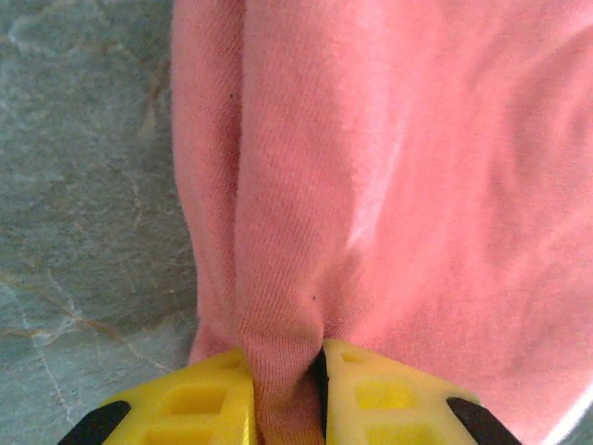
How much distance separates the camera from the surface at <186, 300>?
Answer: I'd say 9.6 centimeters.
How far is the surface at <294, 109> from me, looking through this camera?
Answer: About 7.1 centimeters from the camera.
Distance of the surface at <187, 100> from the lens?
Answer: Close to 7.4 centimeters.
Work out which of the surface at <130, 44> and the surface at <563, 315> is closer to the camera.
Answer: The surface at <130, 44> is in front.
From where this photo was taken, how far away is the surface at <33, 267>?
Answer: Close to 7.7 centimeters.
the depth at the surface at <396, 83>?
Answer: That's 8.8 centimeters.
